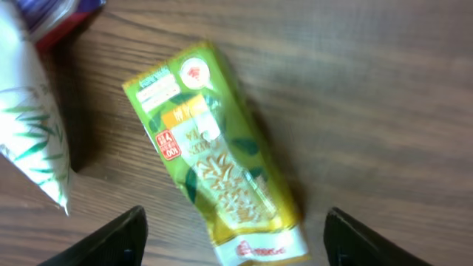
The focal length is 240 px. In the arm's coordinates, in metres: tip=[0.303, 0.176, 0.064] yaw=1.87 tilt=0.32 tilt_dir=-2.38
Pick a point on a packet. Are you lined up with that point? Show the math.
Packet: pixel (208, 140)
Where the gripper would land: (243, 189)
Offset right in the image: about -0.018 m
Offset up in the image: about 0.026 m
Image right, in the arm's axes = (cos(yaw), sin(yaw)) = (cos(1.87), sin(1.87)) = (-0.295, 0.956)
Image up, in the arm's axes = (-sin(yaw), cos(yaw)) = (-0.956, -0.295)
Move = offset right * image right + offset up * image up = -0.018 * (-0.295, 0.956) + 0.026 * (-0.956, -0.295) = (-0.020, -0.025) m
New position = tip + move = (0.303, 0.176) + (-0.020, -0.025) = (0.283, 0.151) m
Length of the move = sqrt((-0.020)^2 + (-0.025)^2) = 0.032 m
Lined up (within 0.02 m)? 0.032 >= 0.02, so no
